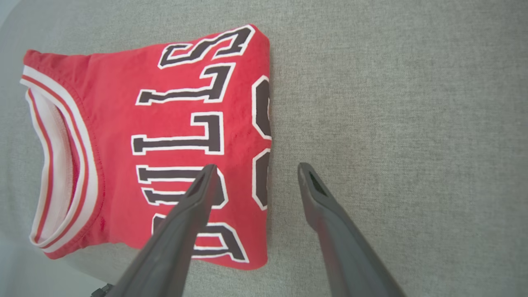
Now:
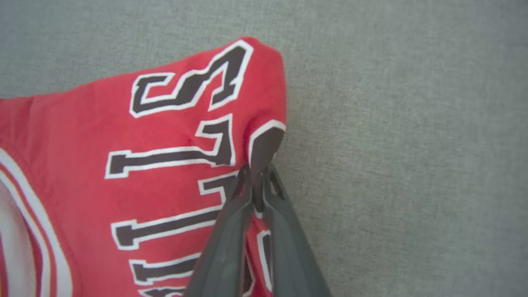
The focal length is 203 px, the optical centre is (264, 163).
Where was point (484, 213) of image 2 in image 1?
[444, 56]
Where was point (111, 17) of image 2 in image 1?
[134, 10]
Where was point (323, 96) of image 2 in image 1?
[286, 9]
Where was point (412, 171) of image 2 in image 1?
[368, 40]
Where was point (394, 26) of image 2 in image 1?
out of view
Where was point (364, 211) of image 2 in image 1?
[334, 80]
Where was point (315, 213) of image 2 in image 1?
[294, 92]
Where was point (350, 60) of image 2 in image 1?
out of view
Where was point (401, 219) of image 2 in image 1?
[367, 78]
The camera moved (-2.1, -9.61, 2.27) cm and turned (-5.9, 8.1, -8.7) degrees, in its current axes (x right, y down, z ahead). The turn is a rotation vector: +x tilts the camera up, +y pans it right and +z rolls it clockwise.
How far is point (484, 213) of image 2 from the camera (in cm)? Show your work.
Match in image 1: (444, 56)
Lens distortion: too large to triangulate
Depth by eye: about 11.4 cm
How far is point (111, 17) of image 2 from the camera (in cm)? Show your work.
Match in image 1: (134, 10)
Lens distortion: too large to triangulate
Depth by eye: about 15.5 cm
